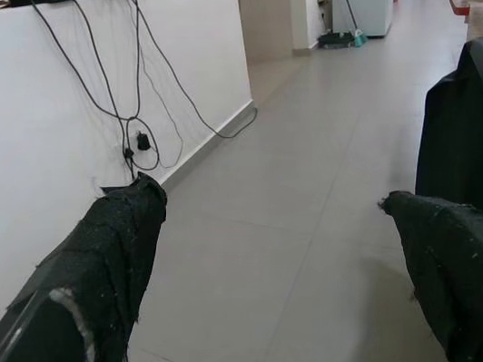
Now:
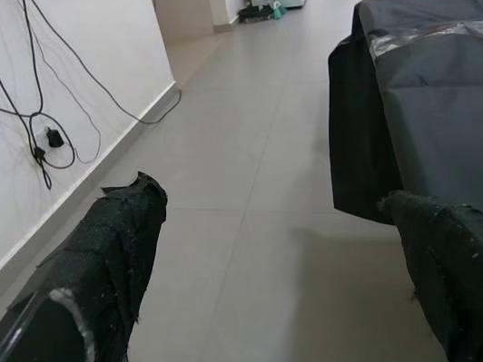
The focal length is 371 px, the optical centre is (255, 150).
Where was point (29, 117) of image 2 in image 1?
[127, 120]
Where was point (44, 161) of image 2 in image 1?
[132, 162]
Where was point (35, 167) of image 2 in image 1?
[124, 166]
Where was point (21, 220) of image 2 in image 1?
hidden
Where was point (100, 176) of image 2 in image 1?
[176, 181]
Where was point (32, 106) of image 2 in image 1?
[130, 111]
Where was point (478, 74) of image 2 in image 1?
out of view
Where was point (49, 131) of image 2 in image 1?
[139, 134]
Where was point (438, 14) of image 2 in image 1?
out of view
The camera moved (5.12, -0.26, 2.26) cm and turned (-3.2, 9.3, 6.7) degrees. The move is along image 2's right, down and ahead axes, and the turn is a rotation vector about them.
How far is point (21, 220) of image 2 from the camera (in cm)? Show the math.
Match in image 1: hidden, so can't triangulate
Estimated depth ≈ 115.0 cm
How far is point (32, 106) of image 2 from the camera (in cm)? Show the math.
Match in image 1: (130, 111)
Lens distortion: small
Corrected for the turn = (130, 111) rotated by (3.2, -9.3, -6.7) degrees = (52, 106)
Disparity in x = 52 - 32 = 20 px
Pixels from centre = 52 - 255 = -203 px
Depth = (focal length * move right - pixels from centre * move ahead) / disparity = (371 * 5.12 - (-203) * 2.26) / 20 = (1899.52 - (-458.78)) / 20 = 2358.3 / 20 = 117.9 cm
